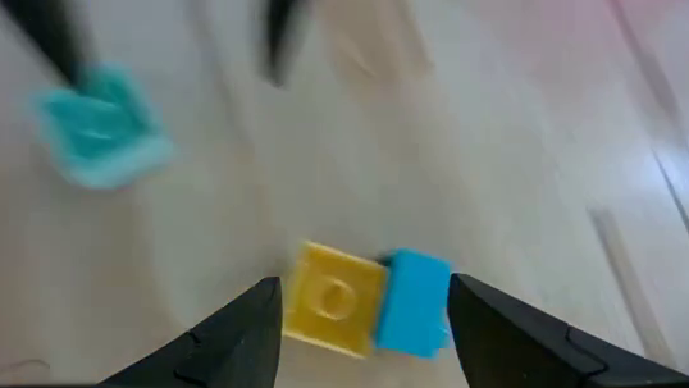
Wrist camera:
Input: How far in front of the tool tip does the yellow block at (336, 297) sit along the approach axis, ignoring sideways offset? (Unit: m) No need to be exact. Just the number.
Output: 0.03
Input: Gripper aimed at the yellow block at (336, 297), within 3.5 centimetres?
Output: yes
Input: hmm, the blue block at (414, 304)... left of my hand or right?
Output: right
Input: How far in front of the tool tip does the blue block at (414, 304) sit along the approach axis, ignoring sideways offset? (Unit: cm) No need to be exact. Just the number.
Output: 2
